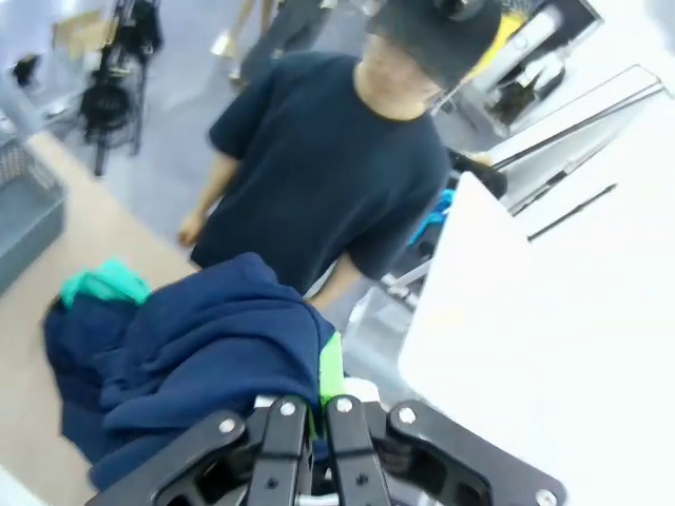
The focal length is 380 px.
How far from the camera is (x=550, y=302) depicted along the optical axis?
215.5 cm

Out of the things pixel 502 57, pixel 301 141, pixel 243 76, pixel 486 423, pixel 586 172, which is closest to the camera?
pixel 301 141

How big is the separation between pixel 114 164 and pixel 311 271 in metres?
1.477

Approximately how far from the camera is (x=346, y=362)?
1898 millimetres

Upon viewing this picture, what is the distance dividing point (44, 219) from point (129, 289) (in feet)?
0.720

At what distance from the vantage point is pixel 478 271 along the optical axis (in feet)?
4.610

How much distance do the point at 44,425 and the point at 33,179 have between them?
50.6 cm

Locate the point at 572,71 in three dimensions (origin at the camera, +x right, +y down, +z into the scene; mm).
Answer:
(3414, -2795, 4332)

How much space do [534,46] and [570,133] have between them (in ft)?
10.517

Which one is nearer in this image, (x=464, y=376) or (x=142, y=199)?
(x=464, y=376)

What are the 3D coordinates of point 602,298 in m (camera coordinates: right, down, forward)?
(1.460, 0.197, 1.751)

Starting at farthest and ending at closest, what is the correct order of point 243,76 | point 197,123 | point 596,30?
point 596,30 > point 243,76 > point 197,123

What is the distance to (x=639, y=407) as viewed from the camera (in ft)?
3.734

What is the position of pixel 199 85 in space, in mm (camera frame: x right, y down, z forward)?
(-934, -1203, 2297)

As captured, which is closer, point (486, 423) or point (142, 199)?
point (486, 423)

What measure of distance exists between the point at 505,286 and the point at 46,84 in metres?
2.713

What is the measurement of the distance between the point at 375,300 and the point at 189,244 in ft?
4.233

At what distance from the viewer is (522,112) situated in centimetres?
508.1

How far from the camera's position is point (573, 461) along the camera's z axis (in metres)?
1.267

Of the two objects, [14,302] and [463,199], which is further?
[463,199]

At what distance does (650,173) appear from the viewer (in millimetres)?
1887

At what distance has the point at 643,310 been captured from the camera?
142.7cm

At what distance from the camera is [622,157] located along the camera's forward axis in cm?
227.8
